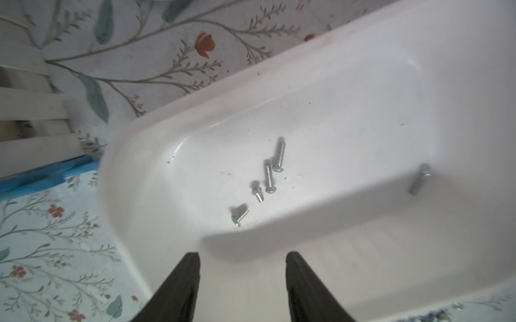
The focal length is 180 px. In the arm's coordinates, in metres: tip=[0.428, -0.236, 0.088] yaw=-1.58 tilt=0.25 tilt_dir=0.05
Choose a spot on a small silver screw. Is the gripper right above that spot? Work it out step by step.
Small silver screw: at (271, 189)
Spot straight below the gripper: (248, 202)
Offset right in the image ≈ 0.020 m
Offset up in the image ≈ 0.012 m
Image right, in the arm's axes = (cos(yaw), sin(yaw)) = (cos(-1.58), sin(-1.58)) = (-0.009, -1.000)
Image up, in the arm's axes = (-sin(yaw), cos(yaw)) = (1.000, -0.009)
Move = offset right · image right + offset up · image up = 0.020 · (-0.009, -1.000) + 0.012 · (1.000, -0.009) = (0.012, -0.020) m
Target = tip + move = (0.428, -0.236) + (0.012, -0.020) = (0.440, -0.256) m
Distance to move = √(0.012² + (-0.020)²) = 0.023 m
Lined up (within 0.02 m)? 0.023 ≥ 0.02, so no
